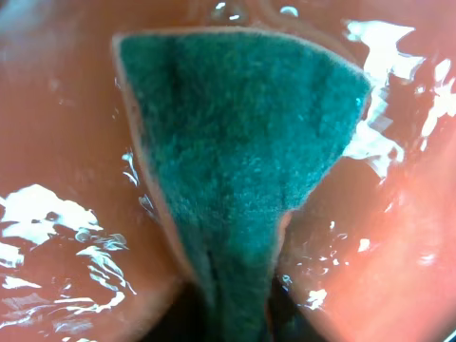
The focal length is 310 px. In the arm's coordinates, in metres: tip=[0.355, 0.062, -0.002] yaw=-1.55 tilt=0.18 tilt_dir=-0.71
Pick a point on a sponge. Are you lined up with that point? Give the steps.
Sponge: pixel (249, 96)
Where the gripper would land: (230, 274)
Offset right in the picture ≈ 0.002 m
Offset up in the picture ≈ 0.056 m
Picture right, in the arm's axes = (cos(yaw), sin(yaw)) = (cos(-1.55), sin(-1.55)) = (0.021, -1.000)
Picture up, in the arm's axes = (-sin(yaw), cos(yaw)) = (1.000, 0.021)
Move = offset right × picture right + offset up × picture up = 0.002 × (0.021, -1.000) + 0.056 × (1.000, 0.021) = (0.056, -0.001) m
New position = tip + move = (0.355, 0.062) + (0.056, -0.001) = (0.411, 0.061) m
Length of the move = √(0.056² + (-0.001)²) = 0.056 m
Lined up (within 0.02 m)? 0.056 ≥ 0.02, so no
